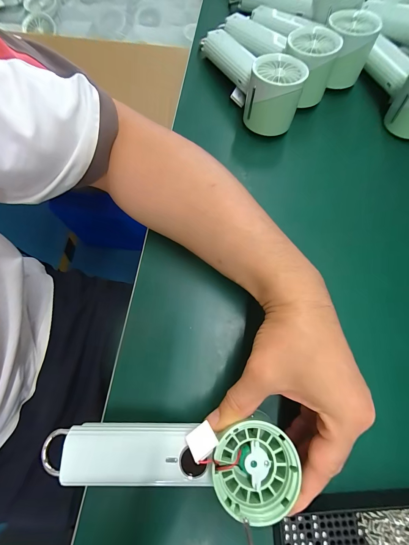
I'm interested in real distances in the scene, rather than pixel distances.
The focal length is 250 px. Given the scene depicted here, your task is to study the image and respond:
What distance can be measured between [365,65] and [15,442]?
0.669 metres

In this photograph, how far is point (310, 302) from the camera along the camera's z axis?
185mm

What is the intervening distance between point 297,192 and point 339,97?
0.459 feet

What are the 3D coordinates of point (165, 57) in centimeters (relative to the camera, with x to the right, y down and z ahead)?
(-6.5, -35.4, 41.4)

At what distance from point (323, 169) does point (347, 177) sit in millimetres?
34

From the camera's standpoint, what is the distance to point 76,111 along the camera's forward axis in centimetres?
20.7

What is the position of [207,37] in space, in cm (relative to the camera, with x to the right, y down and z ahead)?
(0.4, -32.8, 35.0)

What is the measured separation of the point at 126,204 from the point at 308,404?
0.236 m

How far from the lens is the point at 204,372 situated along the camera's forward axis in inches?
9.91

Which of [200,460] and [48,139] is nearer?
[200,460]

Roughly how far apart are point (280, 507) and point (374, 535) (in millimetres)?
102

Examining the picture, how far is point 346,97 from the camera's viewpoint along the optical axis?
1.150 ft

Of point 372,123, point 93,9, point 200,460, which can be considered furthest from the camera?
point 93,9

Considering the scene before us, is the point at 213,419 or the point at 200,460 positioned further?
the point at 213,419

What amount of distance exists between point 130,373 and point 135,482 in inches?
3.41

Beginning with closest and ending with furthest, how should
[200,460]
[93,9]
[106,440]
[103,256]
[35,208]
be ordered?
[200,460] < [106,440] < [93,9] < [35,208] < [103,256]

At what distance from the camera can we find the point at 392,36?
1.148 ft

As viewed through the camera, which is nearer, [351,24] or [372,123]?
[351,24]

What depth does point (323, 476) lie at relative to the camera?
169 mm

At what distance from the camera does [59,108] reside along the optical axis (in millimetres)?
197

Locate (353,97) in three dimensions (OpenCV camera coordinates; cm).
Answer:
(20.9, -24.4, 35.1)

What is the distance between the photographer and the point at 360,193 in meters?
0.341

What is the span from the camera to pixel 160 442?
0.639ft
